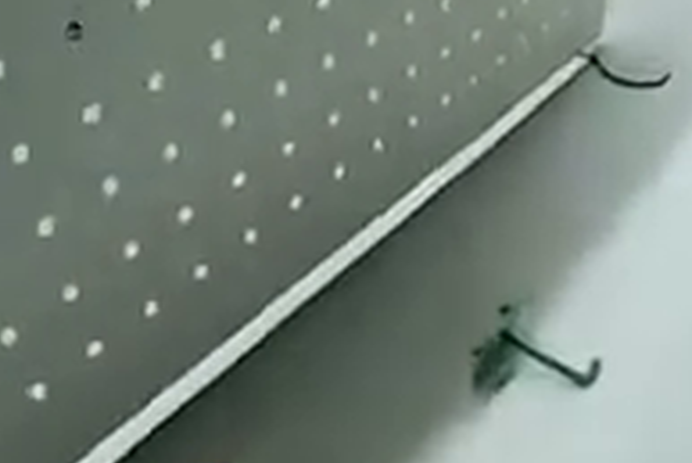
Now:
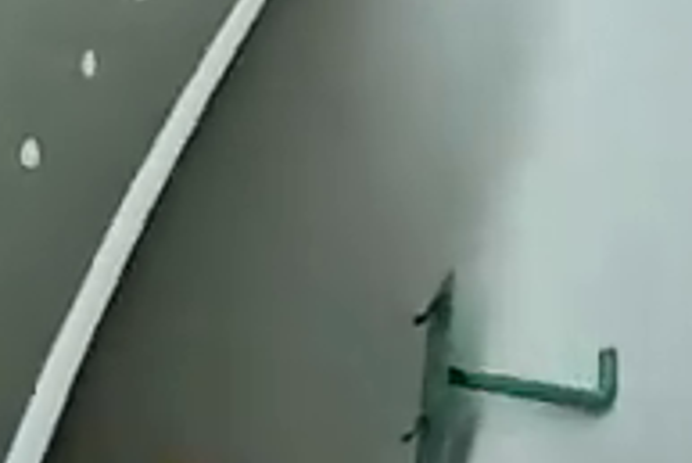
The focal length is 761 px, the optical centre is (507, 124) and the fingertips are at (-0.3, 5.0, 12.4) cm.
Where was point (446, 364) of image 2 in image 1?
[508, 334]
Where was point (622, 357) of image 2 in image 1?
[604, 364]
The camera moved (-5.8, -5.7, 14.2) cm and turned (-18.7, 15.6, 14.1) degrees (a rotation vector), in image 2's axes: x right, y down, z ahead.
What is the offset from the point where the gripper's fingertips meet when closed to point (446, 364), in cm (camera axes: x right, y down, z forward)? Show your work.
Match in image 1: (508, 334)
Lens distortion: small
With the camera's turn undone = (508, 334) rotated by (18.7, -15.6, -14.1) degrees = (321, 103)
Parallax in y = 103 - 364 = -261 px
Pixels from centre = 103 - 124 = -21 px
Depth = (focal length * move down - pixels from centre * move ahead) / parallax = (761 * (-5.7) - (-21) * 14.2) / (-261) = (-4337.7 - (-298.2)) / (-261) = -4039.5 / (-261) = 15.5 cm
Right of the camera: about -1.3 cm
Down from the camera: about 5.1 cm
Offset = (right, down, depth) - fingertips = (-1.3, 5.1, 15.5) - (-0.3, 5.0, 12.4) = (-1.0, 0.1, 3.1) cm
Would closing now pinch that exact spot? no
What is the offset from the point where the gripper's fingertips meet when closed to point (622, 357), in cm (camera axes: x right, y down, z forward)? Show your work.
Match in image 1: (604, 364)
Lens distortion: small
With the camera's turn undone = (604, 364) rotated by (18.7, -15.6, -14.1) degrees = (419, 105)
Parallax in y = 105 - 357 = -252 px
Pixels from centre = 105 - 124 = -19 px
Depth = (focal length * move down - pixels from centre * move ahead) / parallax = (761 * (-5.7) - (-19) * 14.2) / (-252) = (-4337.7 - (-269.8)) / (-252) = -4067.9 / (-252) = 16.1 cm
Right of the camera: about 2.5 cm
Down from the camera: about 5.2 cm
Offset = (right, down, depth) - fingertips = (2.5, 5.2, 16.1) - (-0.3, 5.0, 12.4) = (2.8, 0.2, 3.7) cm
Would closing now pinch that exact spot? no
